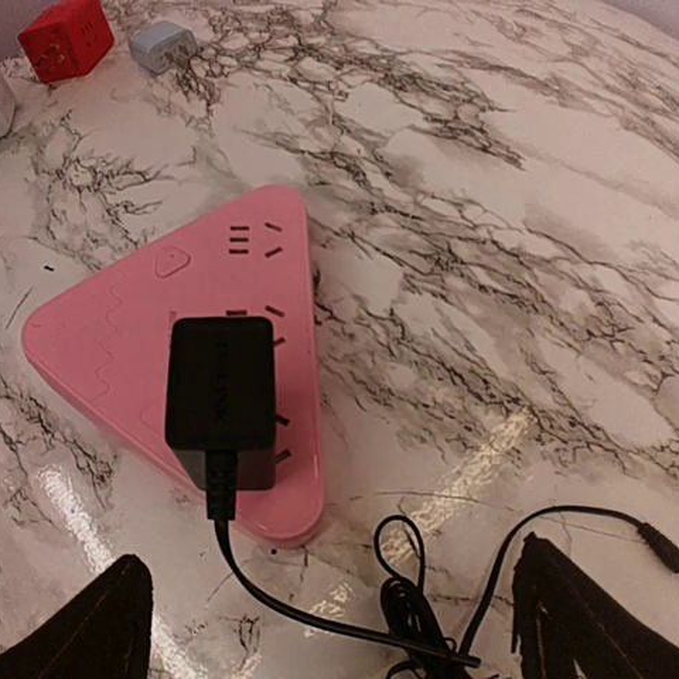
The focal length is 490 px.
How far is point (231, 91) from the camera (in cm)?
31.1
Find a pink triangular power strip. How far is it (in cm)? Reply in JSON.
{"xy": [98, 340], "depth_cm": 16.7}
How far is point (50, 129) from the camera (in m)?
0.324
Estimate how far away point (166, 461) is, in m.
0.149
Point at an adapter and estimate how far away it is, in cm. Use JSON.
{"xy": [221, 395], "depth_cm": 11.2}
